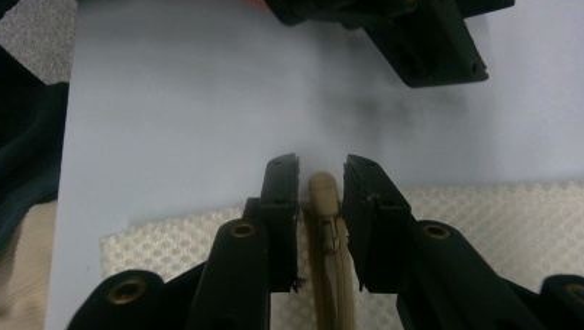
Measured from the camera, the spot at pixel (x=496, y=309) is 4.4 cm away.
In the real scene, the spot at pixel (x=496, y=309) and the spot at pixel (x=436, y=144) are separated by 9.9 cm, point to point.
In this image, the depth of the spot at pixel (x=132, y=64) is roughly 13.7 cm.
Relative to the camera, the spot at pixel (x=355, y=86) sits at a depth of 13.7 cm.
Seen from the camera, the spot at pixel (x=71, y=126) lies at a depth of 13.1 cm.
